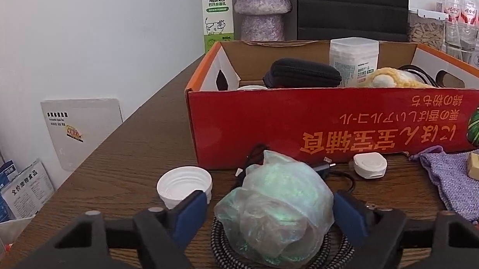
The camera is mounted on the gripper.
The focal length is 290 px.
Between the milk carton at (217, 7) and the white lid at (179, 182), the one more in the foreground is the white lid.
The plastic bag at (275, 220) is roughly 5.1 cm across.
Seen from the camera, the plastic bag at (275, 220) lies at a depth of 13.0 cm.
